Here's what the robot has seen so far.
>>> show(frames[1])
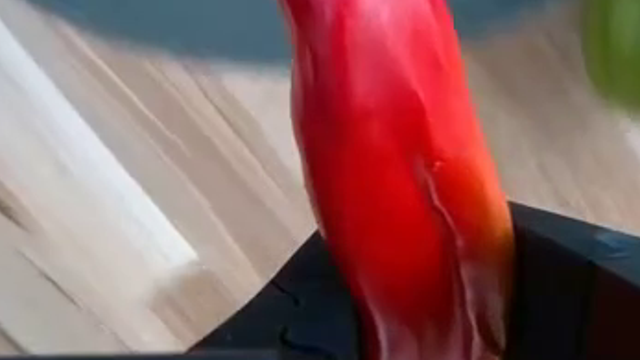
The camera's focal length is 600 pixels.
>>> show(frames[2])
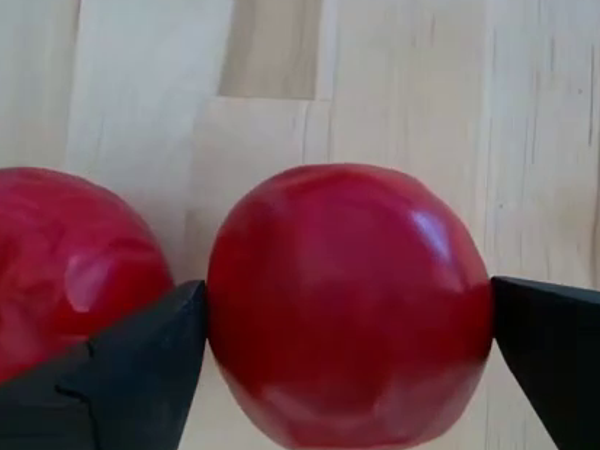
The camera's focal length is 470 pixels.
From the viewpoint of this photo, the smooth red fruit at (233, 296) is 3.9 inches away.
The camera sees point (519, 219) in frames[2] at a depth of 5.3 inches.
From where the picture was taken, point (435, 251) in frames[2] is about 3.6 inches away.
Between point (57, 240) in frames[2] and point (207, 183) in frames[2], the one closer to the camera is point (57, 240) in frames[2].
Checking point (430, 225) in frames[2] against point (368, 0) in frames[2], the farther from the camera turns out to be point (368, 0) in frames[2].
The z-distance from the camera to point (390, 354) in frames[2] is 3.5 inches.
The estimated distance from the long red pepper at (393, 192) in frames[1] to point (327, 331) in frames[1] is 0.8 inches.
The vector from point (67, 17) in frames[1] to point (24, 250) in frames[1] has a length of 3.9 inches.
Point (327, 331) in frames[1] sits 2.4 inches from the camera.
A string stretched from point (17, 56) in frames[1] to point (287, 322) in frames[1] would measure 8.5 inches.
